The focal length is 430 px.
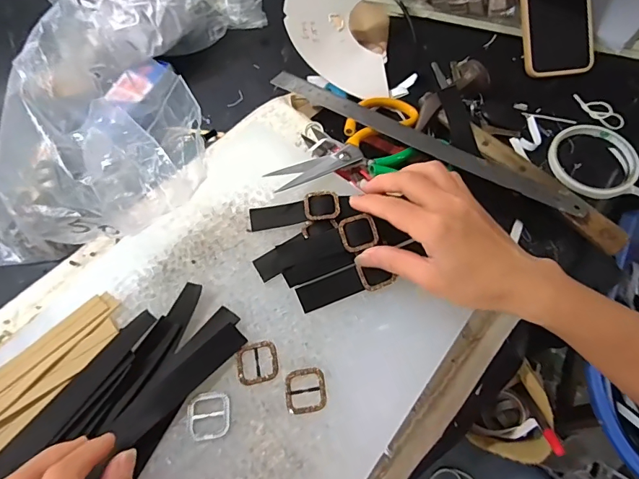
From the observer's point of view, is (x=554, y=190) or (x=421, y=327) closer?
(x=421, y=327)

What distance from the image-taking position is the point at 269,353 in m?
0.323

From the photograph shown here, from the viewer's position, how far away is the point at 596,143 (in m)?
0.426

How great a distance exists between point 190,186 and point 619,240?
368mm

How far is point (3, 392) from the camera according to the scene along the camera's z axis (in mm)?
326

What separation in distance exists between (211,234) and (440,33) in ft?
1.220

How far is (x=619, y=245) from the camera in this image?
0.366 meters

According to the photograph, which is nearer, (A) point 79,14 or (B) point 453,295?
(B) point 453,295

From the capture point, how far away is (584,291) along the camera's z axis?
0.282 meters

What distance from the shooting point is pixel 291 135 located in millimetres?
418

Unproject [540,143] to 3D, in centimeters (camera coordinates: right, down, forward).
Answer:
(23.2, -10.1, 42.5)

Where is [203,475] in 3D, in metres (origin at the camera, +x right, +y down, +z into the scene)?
(-0.073, 0.152, 0.296)

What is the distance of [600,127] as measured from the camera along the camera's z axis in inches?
16.76

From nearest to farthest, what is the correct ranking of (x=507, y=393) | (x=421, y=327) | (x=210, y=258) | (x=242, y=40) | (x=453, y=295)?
(x=453, y=295)
(x=421, y=327)
(x=210, y=258)
(x=507, y=393)
(x=242, y=40)

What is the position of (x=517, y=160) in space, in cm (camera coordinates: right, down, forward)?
(19.4, -7.8, 40.1)

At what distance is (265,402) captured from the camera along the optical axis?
31.1 centimetres

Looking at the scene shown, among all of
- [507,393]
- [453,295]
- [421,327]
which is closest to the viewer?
[453,295]

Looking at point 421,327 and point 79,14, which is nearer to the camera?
point 421,327

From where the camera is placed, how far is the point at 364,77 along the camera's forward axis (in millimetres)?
453

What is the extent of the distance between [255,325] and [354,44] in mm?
308

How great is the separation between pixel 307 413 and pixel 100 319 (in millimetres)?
166

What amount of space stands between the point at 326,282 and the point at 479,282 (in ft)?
0.376

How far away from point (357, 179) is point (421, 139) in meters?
0.078
